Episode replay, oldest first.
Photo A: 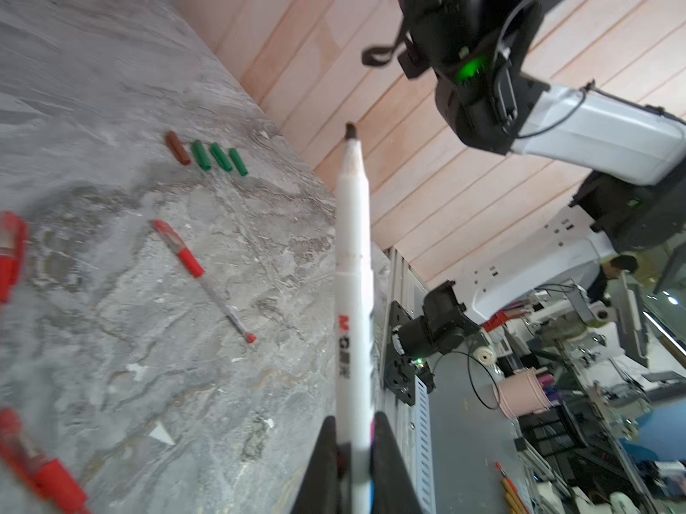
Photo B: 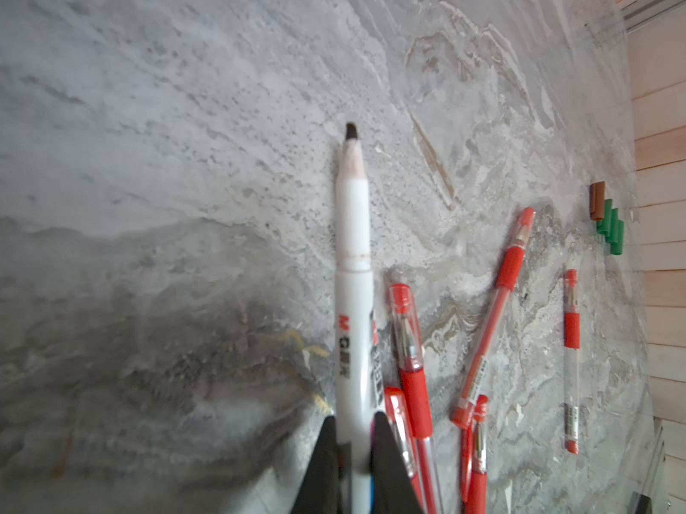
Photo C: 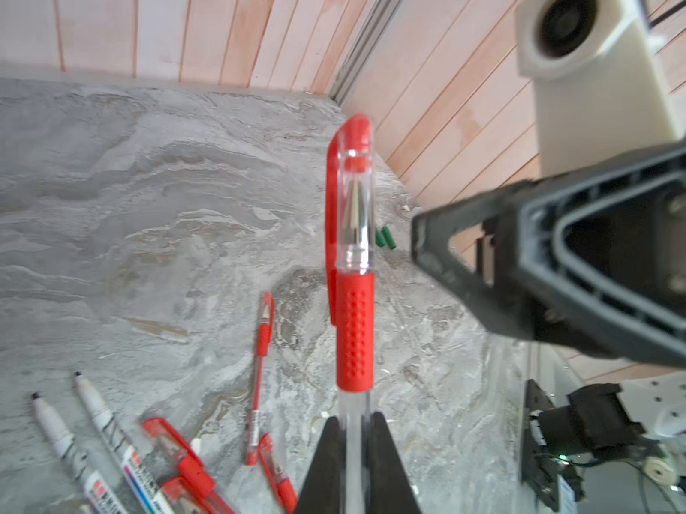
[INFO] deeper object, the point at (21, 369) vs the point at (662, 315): The point at (21, 369)
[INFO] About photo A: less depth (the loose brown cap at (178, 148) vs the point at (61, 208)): The point at (61, 208)
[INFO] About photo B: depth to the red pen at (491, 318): 16.8 cm
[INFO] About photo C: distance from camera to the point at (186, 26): 40.6 cm
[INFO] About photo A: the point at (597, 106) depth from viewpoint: 25.8 cm
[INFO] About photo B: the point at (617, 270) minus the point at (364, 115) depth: 25.0 cm
